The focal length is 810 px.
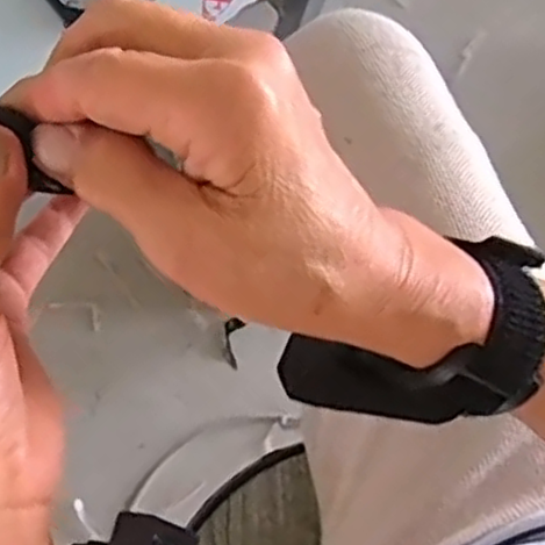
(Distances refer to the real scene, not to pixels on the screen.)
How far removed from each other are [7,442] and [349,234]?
4.56 inches

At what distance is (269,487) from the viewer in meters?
0.543

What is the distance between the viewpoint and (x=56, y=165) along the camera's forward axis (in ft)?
0.784

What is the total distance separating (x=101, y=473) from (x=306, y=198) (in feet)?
2.470

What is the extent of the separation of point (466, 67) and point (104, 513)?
2.347 ft

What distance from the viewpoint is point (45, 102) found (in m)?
0.231

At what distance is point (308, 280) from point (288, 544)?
0.343 meters

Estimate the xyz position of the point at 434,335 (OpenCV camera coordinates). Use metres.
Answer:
(0.049, 0.019, 0.260)

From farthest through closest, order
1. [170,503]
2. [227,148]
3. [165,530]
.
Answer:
[170,503] → [165,530] → [227,148]

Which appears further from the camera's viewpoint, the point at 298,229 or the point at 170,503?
the point at 170,503

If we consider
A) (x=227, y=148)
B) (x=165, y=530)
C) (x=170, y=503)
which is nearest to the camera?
(x=227, y=148)

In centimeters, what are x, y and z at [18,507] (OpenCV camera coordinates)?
(-7.4, 6.8, 23.4)

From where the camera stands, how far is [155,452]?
0.932 metres

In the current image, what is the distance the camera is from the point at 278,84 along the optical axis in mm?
221

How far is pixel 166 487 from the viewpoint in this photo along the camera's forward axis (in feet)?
3.071

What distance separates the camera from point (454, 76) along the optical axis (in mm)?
1086

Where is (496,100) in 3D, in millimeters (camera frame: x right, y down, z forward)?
(287, -224, 1069)

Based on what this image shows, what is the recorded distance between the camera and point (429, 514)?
17.47 inches

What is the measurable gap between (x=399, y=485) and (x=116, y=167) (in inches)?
11.65

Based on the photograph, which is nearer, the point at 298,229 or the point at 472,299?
the point at 298,229

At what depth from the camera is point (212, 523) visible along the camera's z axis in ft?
1.739

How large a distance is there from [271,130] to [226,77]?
0.019 metres

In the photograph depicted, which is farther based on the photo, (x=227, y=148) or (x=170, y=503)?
(x=170, y=503)
